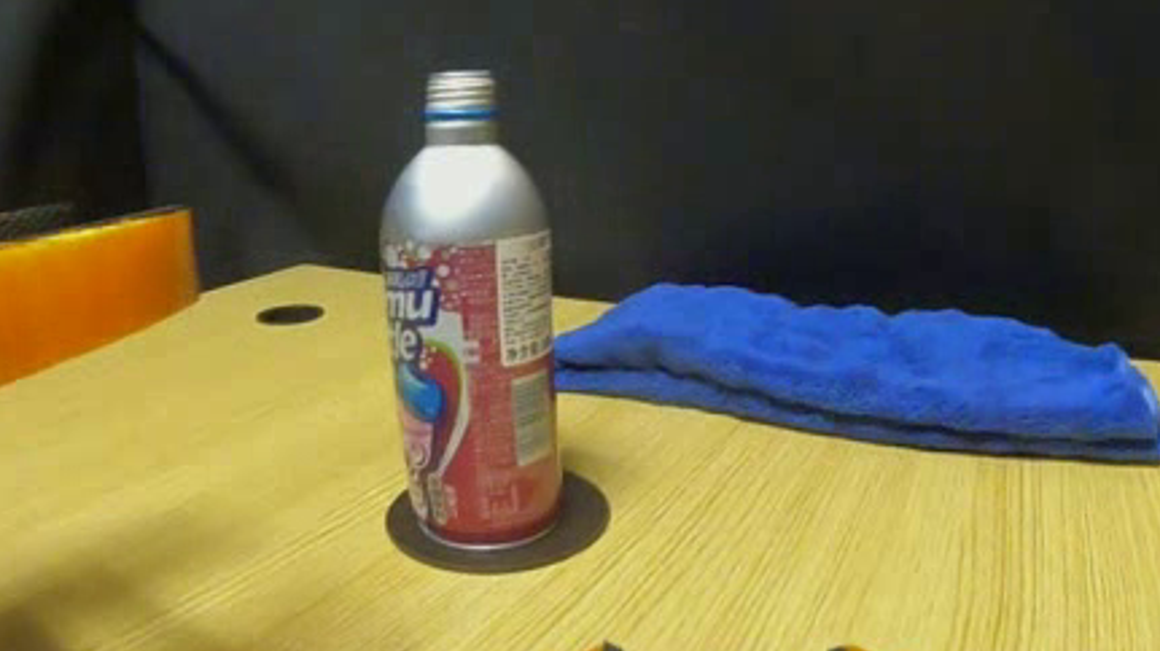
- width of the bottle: 57 millimeters.
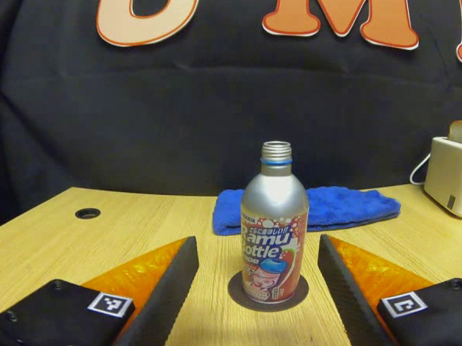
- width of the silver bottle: 50 millimeters.
